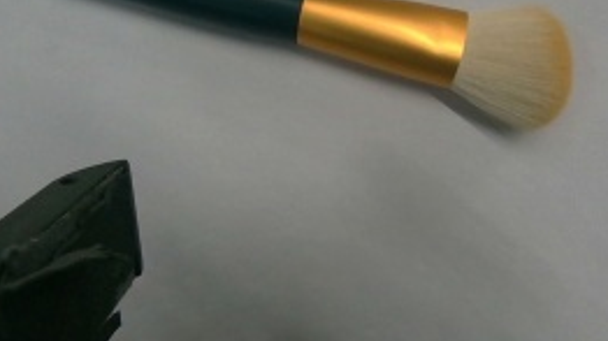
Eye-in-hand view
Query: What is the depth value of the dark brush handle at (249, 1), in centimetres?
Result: Roughly 14.2 centimetres from the viewpoint.
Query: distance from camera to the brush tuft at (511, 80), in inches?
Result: Looks like 5.5 inches.
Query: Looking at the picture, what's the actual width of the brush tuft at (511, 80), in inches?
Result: Close to 1.1 inches.
